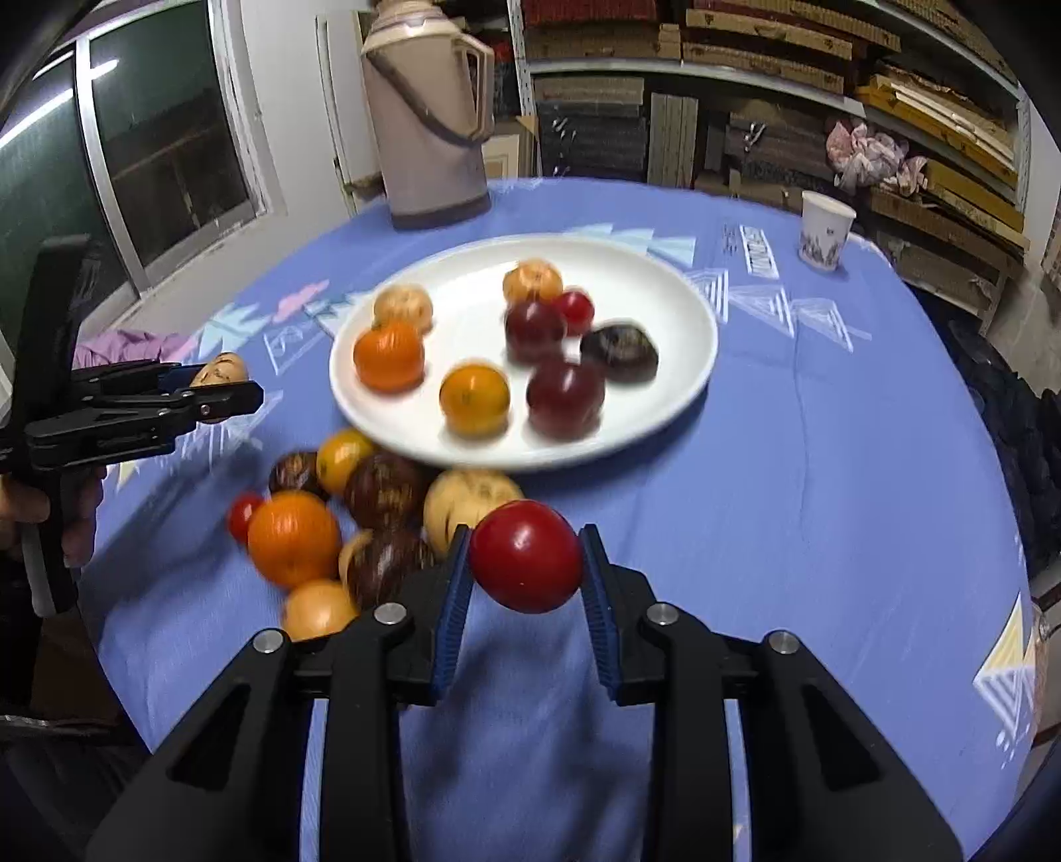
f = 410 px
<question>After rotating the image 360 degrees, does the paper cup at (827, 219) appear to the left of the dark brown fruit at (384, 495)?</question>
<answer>no</answer>
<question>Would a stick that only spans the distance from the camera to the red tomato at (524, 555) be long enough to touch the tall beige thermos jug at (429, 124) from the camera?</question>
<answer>no</answer>
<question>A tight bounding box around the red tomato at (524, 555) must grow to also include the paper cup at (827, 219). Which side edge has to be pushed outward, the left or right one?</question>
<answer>right</answer>
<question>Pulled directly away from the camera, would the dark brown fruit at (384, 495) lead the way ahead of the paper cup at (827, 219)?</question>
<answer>no</answer>
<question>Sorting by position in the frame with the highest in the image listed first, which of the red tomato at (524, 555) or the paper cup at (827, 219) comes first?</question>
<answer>the paper cup</answer>
